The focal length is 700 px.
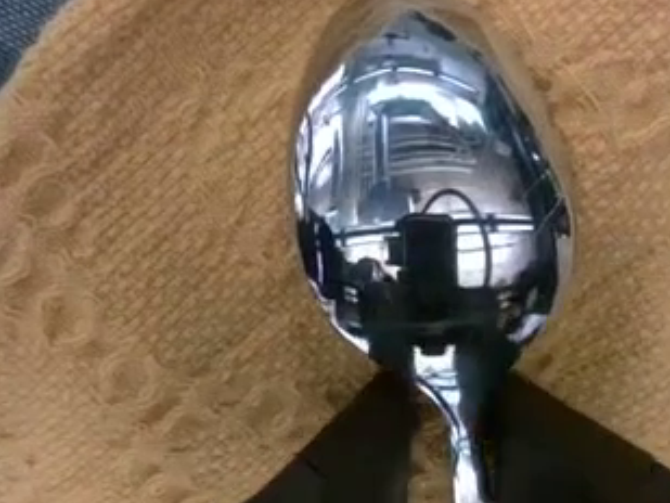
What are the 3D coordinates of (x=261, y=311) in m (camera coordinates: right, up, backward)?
(-0.011, -0.009, -0.103)

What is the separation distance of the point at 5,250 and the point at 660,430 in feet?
0.334

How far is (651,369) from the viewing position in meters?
0.105

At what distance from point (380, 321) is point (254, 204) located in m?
0.026

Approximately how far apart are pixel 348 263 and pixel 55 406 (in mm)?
54

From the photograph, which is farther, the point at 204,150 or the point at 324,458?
the point at 204,150

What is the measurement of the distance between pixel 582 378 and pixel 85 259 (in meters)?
0.075

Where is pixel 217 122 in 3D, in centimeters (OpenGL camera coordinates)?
(-1.6, 1.8, -9.8)

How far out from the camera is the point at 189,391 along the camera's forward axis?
0.106m

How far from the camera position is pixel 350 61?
0.086m

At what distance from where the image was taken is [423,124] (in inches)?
3.27

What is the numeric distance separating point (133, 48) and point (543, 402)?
7.1 centimetres

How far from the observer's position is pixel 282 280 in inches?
4.01

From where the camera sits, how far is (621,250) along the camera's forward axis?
101mm

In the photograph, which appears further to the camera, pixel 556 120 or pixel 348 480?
pixel 556 120

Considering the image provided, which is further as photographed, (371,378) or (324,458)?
(371,378)

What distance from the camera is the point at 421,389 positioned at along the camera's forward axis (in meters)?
0.090

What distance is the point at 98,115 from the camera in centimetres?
9.8

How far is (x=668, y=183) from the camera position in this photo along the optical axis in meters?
0.101

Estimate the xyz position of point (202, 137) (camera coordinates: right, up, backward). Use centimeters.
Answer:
(-1.8, 1.6, -9.8)

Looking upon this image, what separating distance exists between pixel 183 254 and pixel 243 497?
1.55 inches
